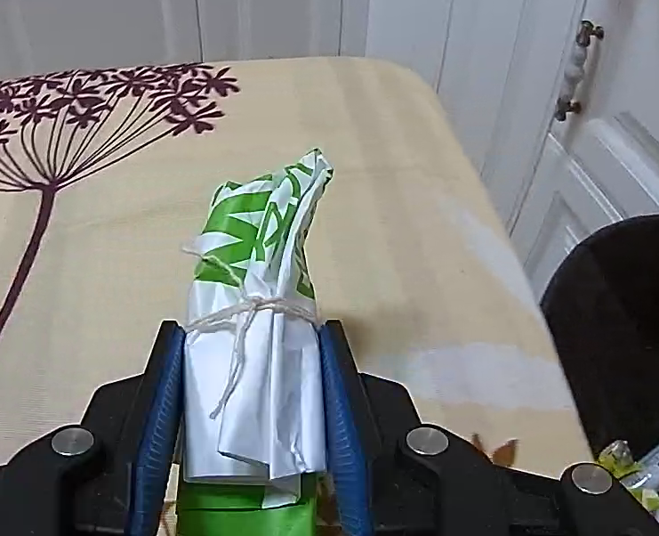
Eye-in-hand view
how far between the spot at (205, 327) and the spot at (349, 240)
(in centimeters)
9 cm.
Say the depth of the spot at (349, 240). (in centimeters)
19 cm.
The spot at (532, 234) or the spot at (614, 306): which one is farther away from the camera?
The spot at (532, 234).
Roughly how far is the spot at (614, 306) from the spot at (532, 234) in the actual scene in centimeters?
40 cm.
